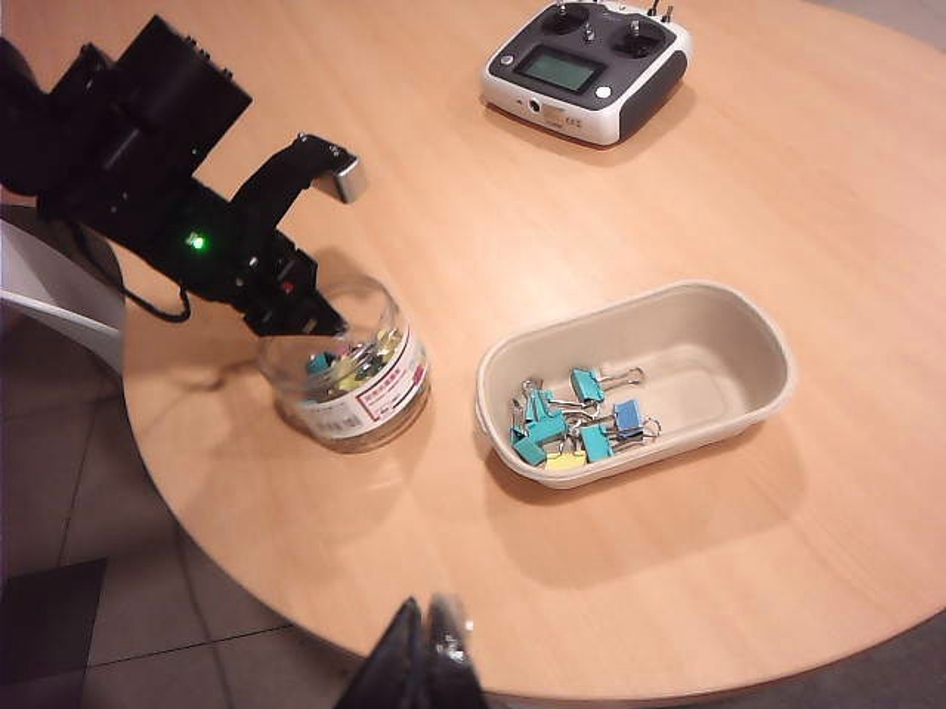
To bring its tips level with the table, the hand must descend 0.299m.
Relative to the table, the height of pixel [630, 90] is 0.046m.
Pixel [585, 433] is 0.021m above the table.
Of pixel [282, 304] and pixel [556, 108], pixel [282, 304] is higher.
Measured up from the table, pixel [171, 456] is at 0.000m.
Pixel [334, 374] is 0.082m above the table.
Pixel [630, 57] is 0.052m above the table.
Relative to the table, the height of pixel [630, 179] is 0.000m.
